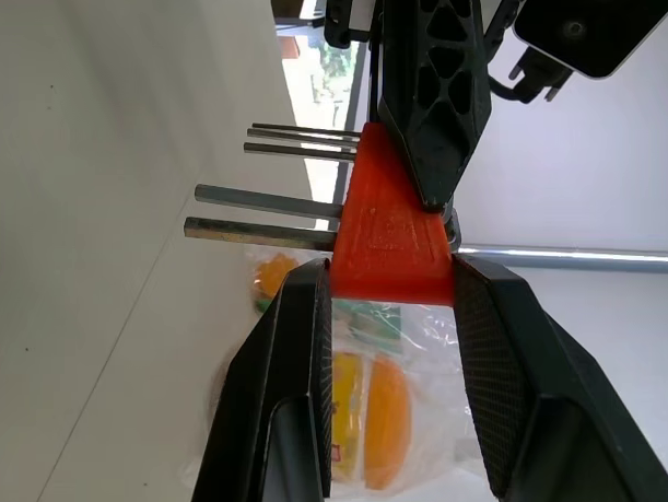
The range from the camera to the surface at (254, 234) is 4.6 in.
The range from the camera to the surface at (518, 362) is 2.5 in.
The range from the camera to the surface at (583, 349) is 2.6 in.
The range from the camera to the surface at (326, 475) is 2.8 in.
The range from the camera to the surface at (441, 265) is 3.9 in.
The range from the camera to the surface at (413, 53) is 4.0 in.
